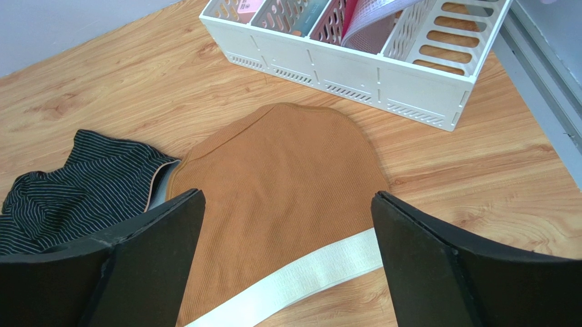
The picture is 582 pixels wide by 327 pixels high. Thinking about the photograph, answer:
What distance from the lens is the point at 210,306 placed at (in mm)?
311

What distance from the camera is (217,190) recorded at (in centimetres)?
36.7

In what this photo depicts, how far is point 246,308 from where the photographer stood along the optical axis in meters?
0.303

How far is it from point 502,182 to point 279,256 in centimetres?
23.4

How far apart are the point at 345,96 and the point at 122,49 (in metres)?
0.445

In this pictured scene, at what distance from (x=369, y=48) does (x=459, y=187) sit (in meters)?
0.196

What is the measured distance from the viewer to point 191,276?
32.7cm

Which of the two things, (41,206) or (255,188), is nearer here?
(255,188)

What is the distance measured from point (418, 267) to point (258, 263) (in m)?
0.249

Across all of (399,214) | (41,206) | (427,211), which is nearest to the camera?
(399,214)

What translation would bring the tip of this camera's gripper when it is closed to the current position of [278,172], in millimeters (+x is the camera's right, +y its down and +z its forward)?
(-10, -5, 202)

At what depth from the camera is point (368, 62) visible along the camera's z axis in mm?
282

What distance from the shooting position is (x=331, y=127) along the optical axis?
13.73 inches

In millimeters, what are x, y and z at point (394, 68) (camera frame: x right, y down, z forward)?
(99, -87, 270)

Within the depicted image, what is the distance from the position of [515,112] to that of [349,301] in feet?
0.845

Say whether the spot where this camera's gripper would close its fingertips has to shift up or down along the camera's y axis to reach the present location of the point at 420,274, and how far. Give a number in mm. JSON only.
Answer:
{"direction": "down", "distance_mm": 18}

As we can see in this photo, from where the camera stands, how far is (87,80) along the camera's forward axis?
0.545 meters

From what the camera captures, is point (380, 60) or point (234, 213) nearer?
point (380, 60)

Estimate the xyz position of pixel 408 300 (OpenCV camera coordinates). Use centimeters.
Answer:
(4.2, 4.8, 10.0)

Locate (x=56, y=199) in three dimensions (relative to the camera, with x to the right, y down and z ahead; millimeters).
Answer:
(-344, 54, 431)

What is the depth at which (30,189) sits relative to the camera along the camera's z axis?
0.440 metres

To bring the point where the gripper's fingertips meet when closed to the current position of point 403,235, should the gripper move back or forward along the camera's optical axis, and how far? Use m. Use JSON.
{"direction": "back", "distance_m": 0.046}

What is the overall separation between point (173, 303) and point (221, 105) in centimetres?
34.4

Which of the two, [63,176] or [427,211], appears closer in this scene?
[427,211]

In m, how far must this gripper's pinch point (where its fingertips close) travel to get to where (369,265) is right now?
0.179

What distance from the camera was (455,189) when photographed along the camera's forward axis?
290 mm

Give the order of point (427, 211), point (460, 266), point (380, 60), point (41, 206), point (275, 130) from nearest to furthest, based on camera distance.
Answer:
point (460, 266), point (380, 60), point (427, 211), point (275, 130), point (41, 206)
